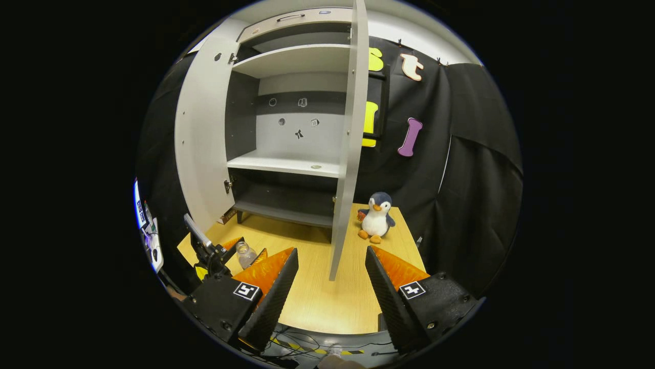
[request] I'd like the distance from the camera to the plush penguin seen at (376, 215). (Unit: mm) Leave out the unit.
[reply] 575
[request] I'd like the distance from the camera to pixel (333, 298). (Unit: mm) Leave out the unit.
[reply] 360
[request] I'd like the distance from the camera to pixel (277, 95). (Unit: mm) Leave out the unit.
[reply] 503
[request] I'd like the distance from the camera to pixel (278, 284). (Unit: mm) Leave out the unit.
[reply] 86
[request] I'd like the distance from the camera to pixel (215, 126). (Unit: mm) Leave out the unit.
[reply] 368
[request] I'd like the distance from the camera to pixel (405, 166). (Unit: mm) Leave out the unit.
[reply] 910
